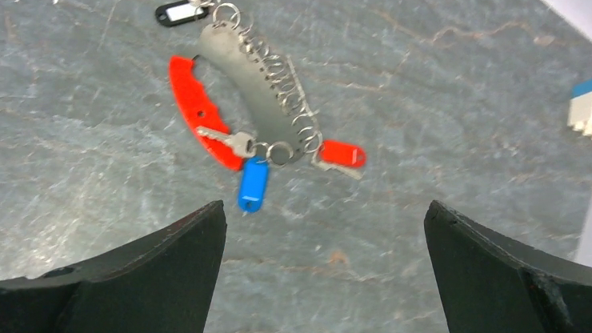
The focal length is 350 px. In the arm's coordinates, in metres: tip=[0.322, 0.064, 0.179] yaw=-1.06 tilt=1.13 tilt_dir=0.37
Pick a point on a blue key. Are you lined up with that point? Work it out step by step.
Blue key: pixel (256, 167)
Where the gripper would land, going straight down: (272, 227)
Gap right in the picture ≈ -0.017 m
Gap up in the picture ≈ 0.053 m
Picture right, in the arm's axes = (cos(yaw), sin(yaw)) = (cos(-1.06), sin(-1.06)) = (0.489, -0.872)
Picture up, in the arm's axes = (-sin(yaw), cos(yaw)) = (0.872, 0.489)
Move = gap right × picture right + gap up × picture up = -0.017 × (0.489, -0.872) + 0.053 × (0.872, 0.489) = (0.038, 0.041) m
Target = tip + move = (0.322, 0.064) + (0.038, 0.041) = (0.360, 0.105) m
Distance to move = √(0.038² + 0.041²) = 0.056 m
Lined up (within 0.02 m)? 0.056 ≥ 0.02, so no
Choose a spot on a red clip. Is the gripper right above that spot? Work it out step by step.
Red clip: pixel (199, 111)
Where the gripper would land, going straight down: (272, 227)
Gap right in the picture ≈ -0.068 m
Gap up in the picture ≈ 0.101 m
Picture right, in the arm's axes = (cos(yaw), sin(yaw)) = (cos(-1.06), sin(-1.06)) = (0.489, -0.872)
Picture up, in the arm's axes = (-sin(yaw), cos(yaw)) = (0.872, 0.489)
Move = gap right × picture right + gap up × picture up = -0.068 × (0.489, -0.872) + 0.101 × (0.872, 0.489) = (0.055, 0.109) m
Target = tip + move = (0.322, 0.064) + (0.055, 0.109) = (0.377, 0.173) m
Distance to move = √(0.055² + 0.109²) = 0.122 m
Lined up (within 0.02 m)? 0.122 ≥ 0.02, so no
